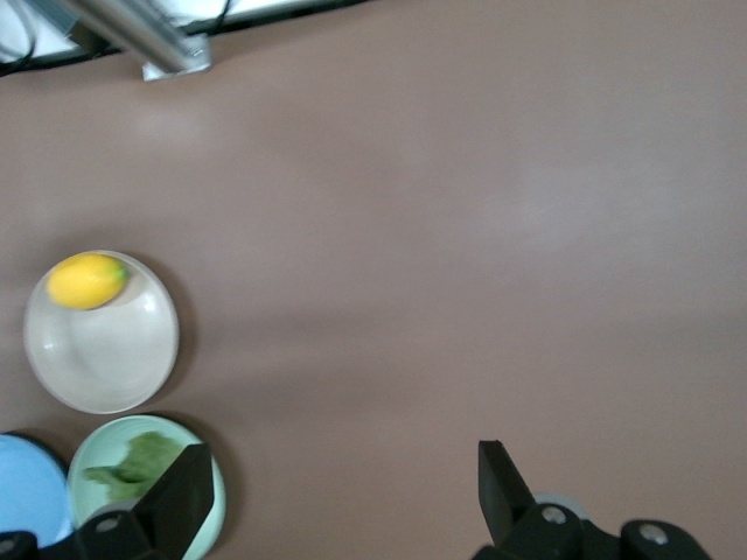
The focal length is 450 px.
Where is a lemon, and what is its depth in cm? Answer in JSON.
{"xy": [86, 280], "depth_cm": 52.0}
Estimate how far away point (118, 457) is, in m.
0.57
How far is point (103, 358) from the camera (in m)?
0.57
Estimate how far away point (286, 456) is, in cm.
55.2
